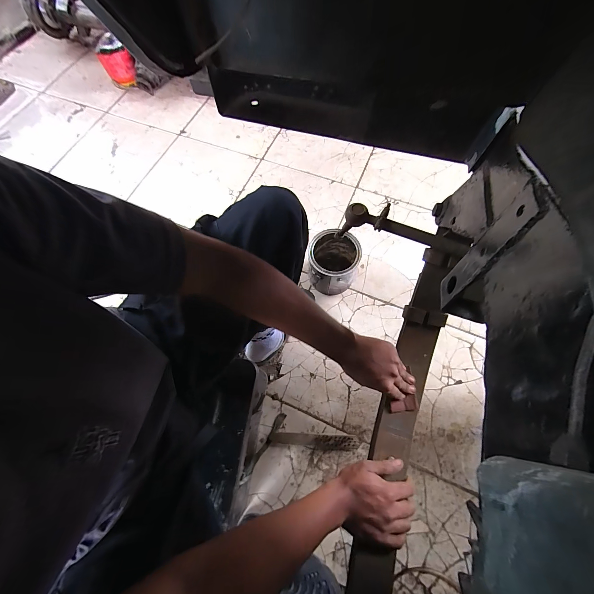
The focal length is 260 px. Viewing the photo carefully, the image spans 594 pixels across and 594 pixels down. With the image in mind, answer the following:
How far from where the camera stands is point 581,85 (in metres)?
0.201

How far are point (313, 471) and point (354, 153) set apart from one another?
44.71 inches

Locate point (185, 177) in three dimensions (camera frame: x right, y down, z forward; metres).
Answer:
(-0.454, -0.487, 1.074)

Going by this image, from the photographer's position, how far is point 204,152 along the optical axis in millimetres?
1107

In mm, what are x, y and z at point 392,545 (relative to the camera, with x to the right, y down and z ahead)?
(148, 387, 410)

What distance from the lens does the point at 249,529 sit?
0.331 meters

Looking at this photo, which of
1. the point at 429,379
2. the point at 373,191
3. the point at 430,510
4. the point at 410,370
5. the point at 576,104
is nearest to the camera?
the point at 576,104

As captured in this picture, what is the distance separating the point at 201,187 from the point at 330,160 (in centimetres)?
54.4

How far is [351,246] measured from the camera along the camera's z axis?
0.814m

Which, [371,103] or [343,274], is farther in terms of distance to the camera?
[343,274]

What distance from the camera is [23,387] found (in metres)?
0.198

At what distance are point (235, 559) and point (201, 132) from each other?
52.20 inches

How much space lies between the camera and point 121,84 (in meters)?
1.149

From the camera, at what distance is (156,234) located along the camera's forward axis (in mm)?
263

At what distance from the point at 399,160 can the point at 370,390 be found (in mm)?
897

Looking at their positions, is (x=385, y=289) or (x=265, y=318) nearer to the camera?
(x=265, y=318)

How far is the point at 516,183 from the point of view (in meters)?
0.265

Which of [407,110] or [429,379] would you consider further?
[429,379]

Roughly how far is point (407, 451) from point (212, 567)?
345mm

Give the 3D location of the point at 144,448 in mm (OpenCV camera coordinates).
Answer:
(-200, 199, 345)

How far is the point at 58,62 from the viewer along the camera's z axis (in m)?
1.230

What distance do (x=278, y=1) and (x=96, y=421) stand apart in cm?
48.5

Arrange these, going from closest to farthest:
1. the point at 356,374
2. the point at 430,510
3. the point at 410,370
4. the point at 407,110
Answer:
the point at 407,110, the point at 356,374, the point at 410,370, the point at 430,510
